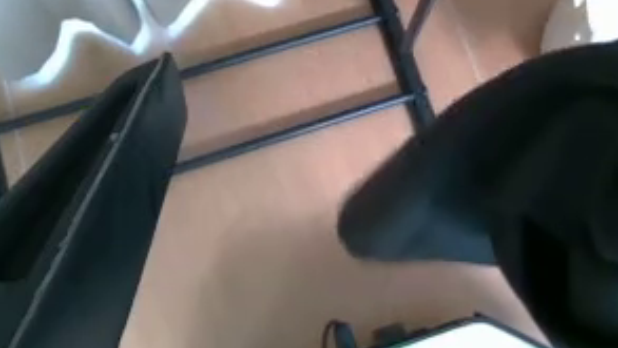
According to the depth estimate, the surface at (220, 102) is 1.26 metres from the camera.
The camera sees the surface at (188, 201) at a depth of 1.22 metres.
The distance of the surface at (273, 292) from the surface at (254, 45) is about 0.44 metres.
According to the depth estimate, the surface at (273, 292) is 1.20 metres from the camera.
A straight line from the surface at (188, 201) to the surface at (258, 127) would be 0.17 metres long.
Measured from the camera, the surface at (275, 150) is 1.24 metres away.
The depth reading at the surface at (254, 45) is 1.27 metres.
